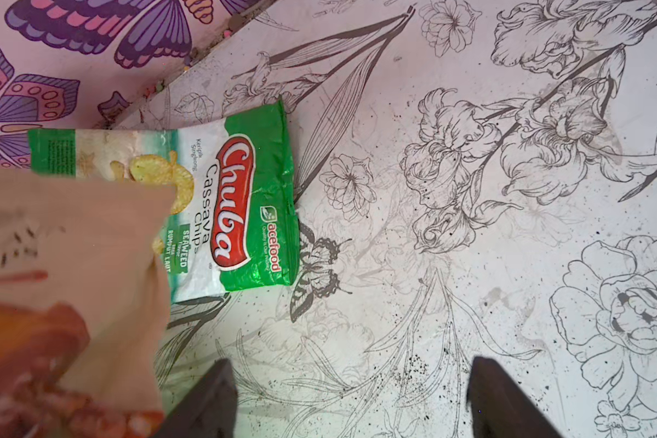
the red logo at 230,256 offset left or right of the gripper (mm; use signs: + is right):
-128
fingers to the red logo at 230,256 forward along the gripper's pointing direction (mm):
233
